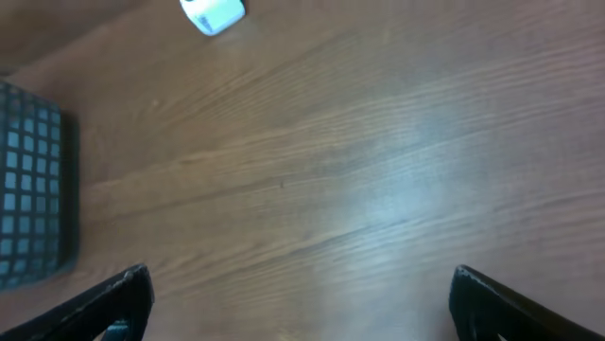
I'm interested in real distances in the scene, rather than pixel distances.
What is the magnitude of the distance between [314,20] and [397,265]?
1.246 ft

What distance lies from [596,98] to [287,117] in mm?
362

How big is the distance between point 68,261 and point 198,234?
11.81 inches

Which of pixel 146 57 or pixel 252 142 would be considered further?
pixel 146 57

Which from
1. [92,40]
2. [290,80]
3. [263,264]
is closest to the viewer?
[263,264]

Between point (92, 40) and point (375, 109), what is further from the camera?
point (92, 40)

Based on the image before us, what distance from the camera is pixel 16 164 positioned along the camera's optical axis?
0.516 meters

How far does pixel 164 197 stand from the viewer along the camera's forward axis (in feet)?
1.725

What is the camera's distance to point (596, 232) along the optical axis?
0.302 meters

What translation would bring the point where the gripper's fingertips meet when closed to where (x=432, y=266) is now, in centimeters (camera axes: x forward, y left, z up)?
(25.6, -15.3, -7.7)

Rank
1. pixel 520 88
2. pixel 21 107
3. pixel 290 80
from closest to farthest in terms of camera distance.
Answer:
pixel 520 88 → pixel 290 80 → pixel 21 107

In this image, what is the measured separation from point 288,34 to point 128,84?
36.2 centimetres

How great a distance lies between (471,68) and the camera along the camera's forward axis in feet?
1.240

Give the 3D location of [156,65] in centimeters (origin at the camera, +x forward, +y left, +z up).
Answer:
(60.3, 28.3, 20.4)

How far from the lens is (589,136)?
1.047 ft

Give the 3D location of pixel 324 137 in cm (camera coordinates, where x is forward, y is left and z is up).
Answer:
(43.5, -3.5, 4.4)

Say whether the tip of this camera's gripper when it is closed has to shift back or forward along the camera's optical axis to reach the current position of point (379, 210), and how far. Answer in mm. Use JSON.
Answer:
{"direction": "forward", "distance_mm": 291}

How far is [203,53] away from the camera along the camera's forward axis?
1.834ft

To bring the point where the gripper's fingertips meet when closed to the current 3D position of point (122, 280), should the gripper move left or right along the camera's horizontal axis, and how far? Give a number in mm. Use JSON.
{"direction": "left", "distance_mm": 47}

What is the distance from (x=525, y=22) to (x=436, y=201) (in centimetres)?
24.0

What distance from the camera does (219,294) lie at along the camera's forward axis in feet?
1.471

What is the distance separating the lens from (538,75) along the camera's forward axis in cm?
34.8

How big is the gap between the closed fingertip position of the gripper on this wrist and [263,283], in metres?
0.357

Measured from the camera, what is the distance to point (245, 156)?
1.573 feet

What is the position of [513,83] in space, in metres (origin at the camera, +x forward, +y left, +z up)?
(0.356, -0.251, 0.100)

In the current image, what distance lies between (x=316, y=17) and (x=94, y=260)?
0.580 meters

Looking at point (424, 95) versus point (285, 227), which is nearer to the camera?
point (424, 95)
